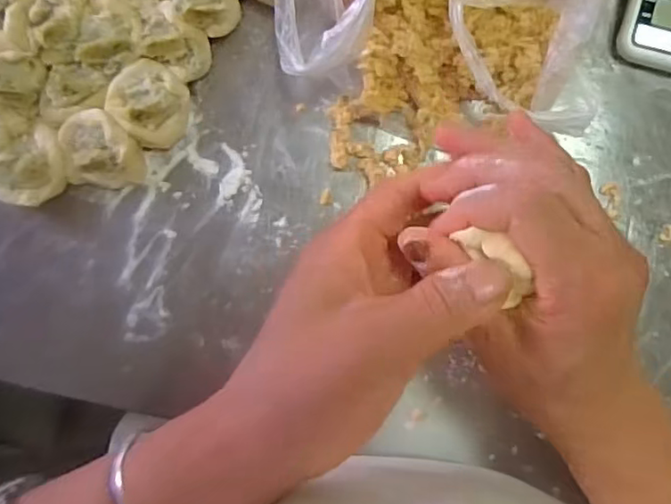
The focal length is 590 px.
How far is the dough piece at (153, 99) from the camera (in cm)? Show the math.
Opposite edges: (121, 71), (184, 135)
True size ≈ 5.8 cm
Apparent size = √((184 - 121)² + (135 - 71)²) = 90 px
Distance from the camera = focal length × true size / apparent size = 590 × 5.8 / 90 = 38.0 cm
